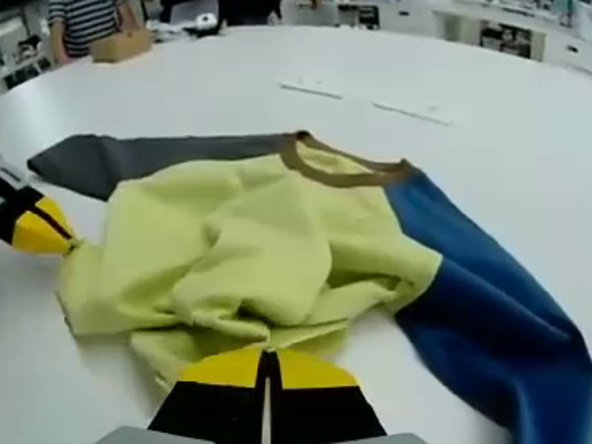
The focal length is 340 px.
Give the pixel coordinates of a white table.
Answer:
(567, 147)

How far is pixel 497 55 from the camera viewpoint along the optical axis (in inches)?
25.95

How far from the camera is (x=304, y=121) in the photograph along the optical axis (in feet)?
1.35

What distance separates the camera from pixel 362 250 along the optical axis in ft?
0.64

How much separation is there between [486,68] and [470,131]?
34.6 cm

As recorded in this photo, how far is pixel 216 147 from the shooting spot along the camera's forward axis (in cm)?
37.0

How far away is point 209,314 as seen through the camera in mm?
154

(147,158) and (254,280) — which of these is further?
(147,158)

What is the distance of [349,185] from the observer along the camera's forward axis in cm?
28.9

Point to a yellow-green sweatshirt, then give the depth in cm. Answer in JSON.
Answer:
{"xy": [245, 250], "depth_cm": 18.5}

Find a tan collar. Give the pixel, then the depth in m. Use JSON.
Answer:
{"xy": [351, 160], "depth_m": 0.322}

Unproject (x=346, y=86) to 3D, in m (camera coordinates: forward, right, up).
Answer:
(0.503, 0.084, 0.212)

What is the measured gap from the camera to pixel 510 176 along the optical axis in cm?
29.2

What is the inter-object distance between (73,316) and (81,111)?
566mm

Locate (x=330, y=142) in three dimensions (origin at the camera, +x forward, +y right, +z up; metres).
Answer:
(0.365, 0.039, 0.086)

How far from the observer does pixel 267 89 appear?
0.52 meters

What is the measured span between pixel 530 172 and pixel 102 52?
4.436 ft

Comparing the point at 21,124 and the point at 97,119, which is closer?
the point at 97,119

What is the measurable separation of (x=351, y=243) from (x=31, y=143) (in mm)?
607

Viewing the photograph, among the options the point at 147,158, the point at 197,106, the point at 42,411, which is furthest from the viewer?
the point at 197,106
